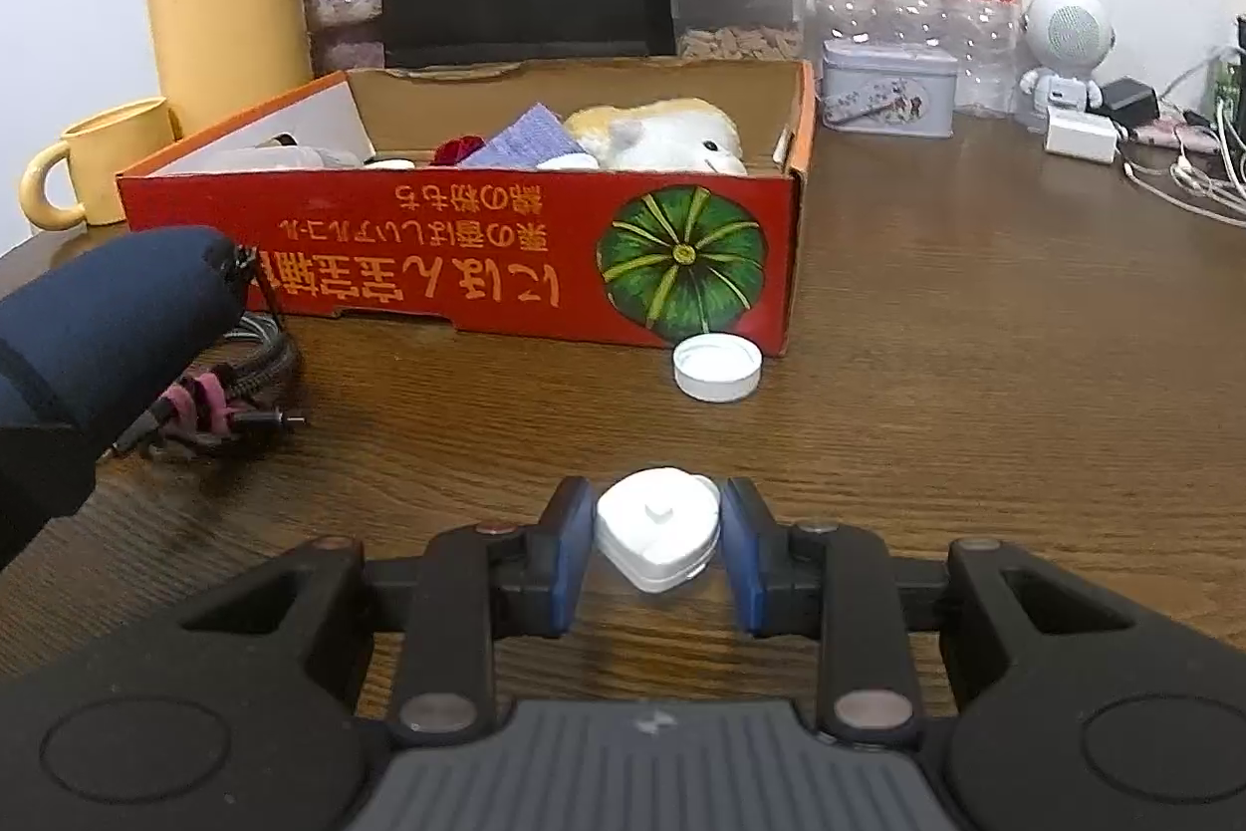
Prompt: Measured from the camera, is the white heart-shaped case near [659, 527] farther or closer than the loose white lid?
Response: closer

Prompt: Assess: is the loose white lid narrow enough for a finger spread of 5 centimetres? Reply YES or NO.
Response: YES.

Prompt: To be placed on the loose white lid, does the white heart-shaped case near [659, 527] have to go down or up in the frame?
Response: up

